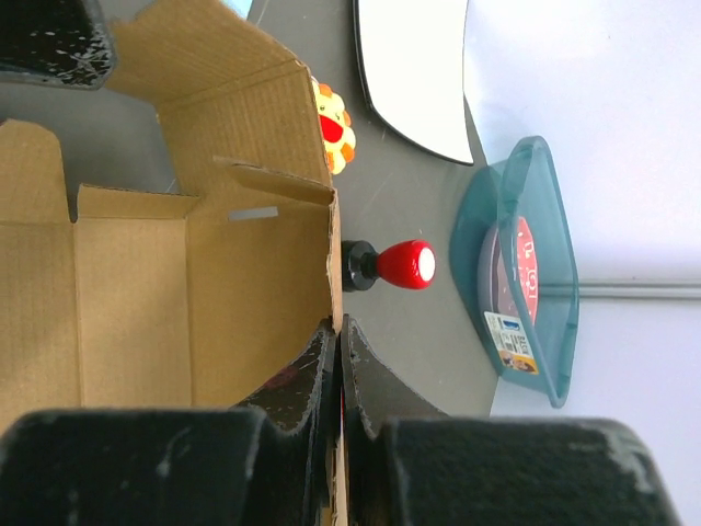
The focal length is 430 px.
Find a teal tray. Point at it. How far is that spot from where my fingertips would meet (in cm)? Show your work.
Where the fingertips would meet: at (339, 325), depth ~ 14.9 cm
Teal tray: at (515, 189), depth ~ 46.7 cm
Forward = object depth - fingertip depth = 46.7 - 14.9 = 31.8 cm
Right of the fingertips ~ 18.4 cm
Down from the fingertips ~ -10.5 cm
Distance = sqrt(forward**2 + right**2 + down**2) = sqrt(31.8**2 + 18.4**2 + (-10.5)**2) = 38.2 cm
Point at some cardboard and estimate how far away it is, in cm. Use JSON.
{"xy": [164, 300], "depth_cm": 21.2}
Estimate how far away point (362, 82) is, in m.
0.339
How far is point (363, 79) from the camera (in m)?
0.340
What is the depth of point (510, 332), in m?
0.523
